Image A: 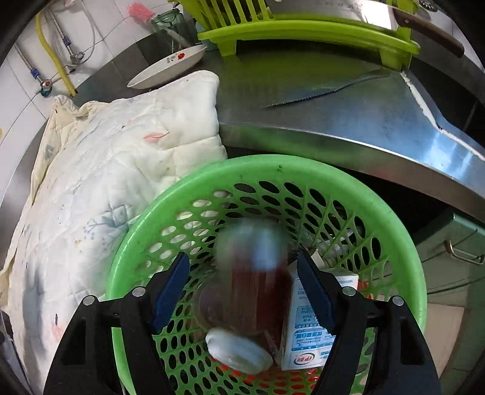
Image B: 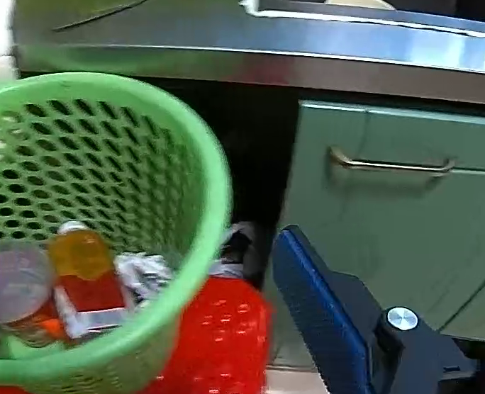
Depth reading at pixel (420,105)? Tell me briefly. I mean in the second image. 36.5 cm.
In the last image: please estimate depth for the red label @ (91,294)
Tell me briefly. Roughly 34.1 cm.
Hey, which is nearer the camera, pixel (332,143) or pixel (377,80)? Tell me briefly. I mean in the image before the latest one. pixel (332,143)
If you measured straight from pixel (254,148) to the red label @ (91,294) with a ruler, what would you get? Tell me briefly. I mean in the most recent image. It's about 20.7 cm.
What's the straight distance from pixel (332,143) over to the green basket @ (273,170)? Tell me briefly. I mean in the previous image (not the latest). It comes to 5.5 cm.
